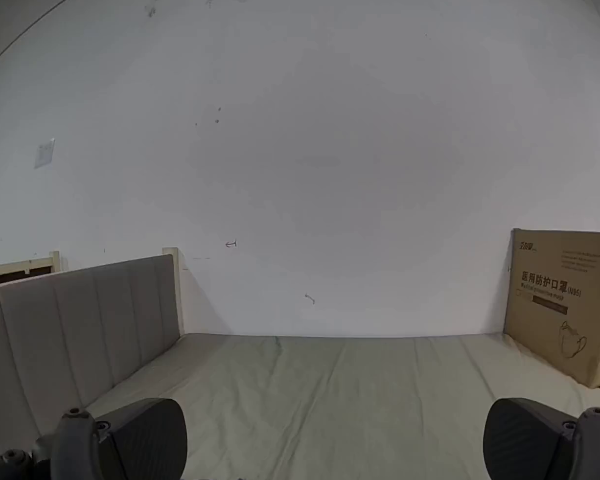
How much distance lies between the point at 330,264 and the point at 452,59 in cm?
115.1

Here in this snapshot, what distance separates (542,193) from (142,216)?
190.7cm

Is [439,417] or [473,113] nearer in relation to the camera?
[439,417]

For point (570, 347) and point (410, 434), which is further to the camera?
point (570, 347)

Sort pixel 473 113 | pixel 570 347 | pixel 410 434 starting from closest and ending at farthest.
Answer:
1. pixel 410 434
2. pixel 570 347
3. pixel 473 113

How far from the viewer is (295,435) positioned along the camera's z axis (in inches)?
19.49

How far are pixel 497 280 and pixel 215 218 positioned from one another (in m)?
1.28

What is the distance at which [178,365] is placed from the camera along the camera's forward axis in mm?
823

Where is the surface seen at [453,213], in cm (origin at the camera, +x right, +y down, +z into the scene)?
(64.4, -12.8, 105.7)

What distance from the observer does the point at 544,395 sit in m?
0.48

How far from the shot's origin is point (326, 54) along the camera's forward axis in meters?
1.10

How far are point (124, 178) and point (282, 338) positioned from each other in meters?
1.08

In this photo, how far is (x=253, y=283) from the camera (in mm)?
1143

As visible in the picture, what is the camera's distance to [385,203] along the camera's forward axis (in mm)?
1086

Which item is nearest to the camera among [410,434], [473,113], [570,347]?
[410,434]

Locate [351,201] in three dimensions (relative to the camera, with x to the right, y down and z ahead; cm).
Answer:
(20.2, -15.5, 110.0)

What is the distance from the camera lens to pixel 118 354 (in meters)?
0.70

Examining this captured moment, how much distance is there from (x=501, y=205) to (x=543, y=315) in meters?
0.52

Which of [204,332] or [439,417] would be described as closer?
[439,417]

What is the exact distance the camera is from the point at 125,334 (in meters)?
0.75

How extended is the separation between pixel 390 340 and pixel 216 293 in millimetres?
759

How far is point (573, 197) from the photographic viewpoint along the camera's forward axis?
957 millimetres

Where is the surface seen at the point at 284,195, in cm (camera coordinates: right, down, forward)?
(-6.4, -18.1, 112.5)
